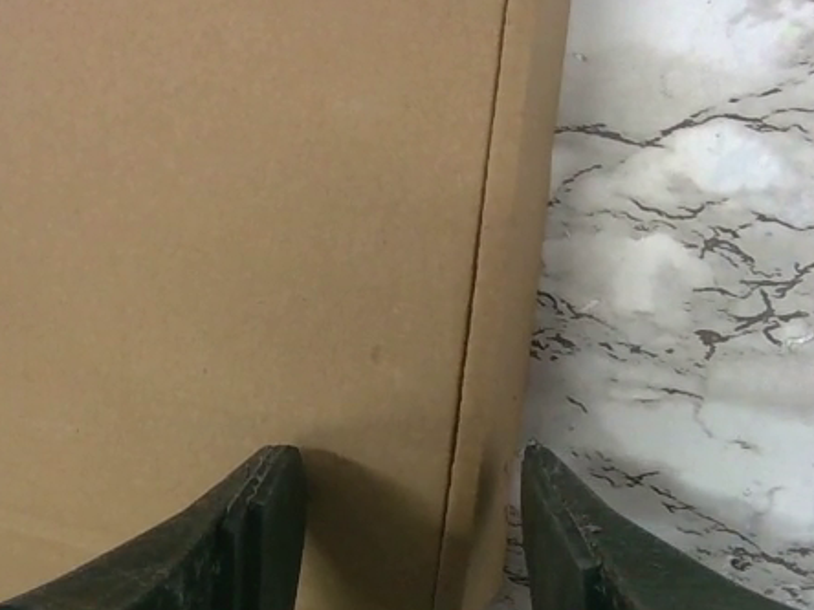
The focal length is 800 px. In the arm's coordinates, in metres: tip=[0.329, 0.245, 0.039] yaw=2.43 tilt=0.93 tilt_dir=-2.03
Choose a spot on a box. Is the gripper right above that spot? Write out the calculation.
Box: at (151, 156)
Where the gripper would land: (411, 464)
Offset right in the image ≈ -0.052 m
Offset up in the image ≈ 0.061 m
Image right, in the arm's axes = (cos(yaw), sin(yaw)) = (cos(2.43), sin(2.43)) = (-0.757, 0.653)
Image up, in the arm's axes = (-sin(yaw), cos(yaw)) = (-0.653, -0.757)
Move = offset right × image right + offset up × image up = -0.052 × (-0.757, 0.653) + 0.061 × (-0.653, -0.757) = (0.000, -0.080) m
New position = tip + move = (0.329, 0.245) + (0.000, -0.080) = (0.329, 0.165) m
Length of the move = √(0.000² + (-0.080)²) = 0.080 m
Lined up (within 0.02 m)? 0.080 ≥ 0.02, so no
